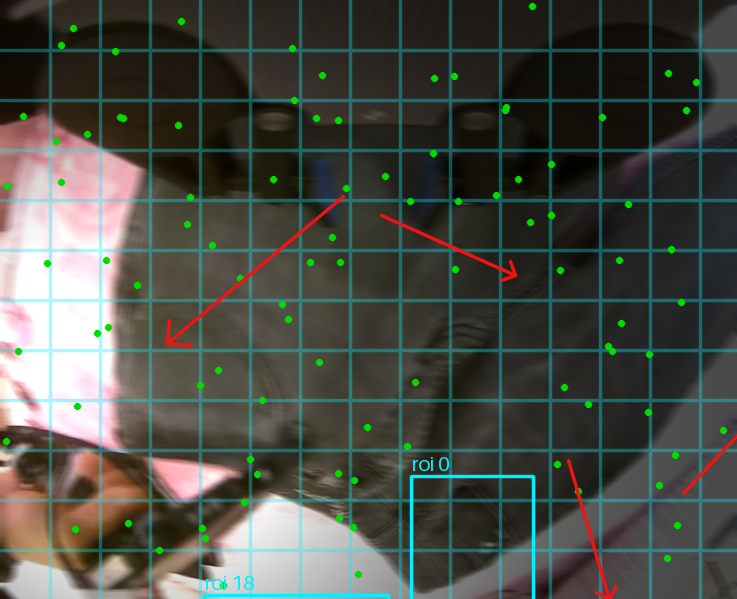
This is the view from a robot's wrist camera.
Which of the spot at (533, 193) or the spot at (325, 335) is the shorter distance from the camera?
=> spot at (533, 193)
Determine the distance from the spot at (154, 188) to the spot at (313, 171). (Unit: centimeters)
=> 13.5
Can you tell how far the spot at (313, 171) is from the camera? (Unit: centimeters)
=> 8.5
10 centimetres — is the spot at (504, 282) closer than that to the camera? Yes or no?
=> No.
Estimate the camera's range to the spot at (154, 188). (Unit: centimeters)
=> 13.9
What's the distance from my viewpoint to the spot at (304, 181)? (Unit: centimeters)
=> 8.6
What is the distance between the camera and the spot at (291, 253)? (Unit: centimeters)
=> 15.2
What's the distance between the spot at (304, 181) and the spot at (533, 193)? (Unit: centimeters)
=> 7.4
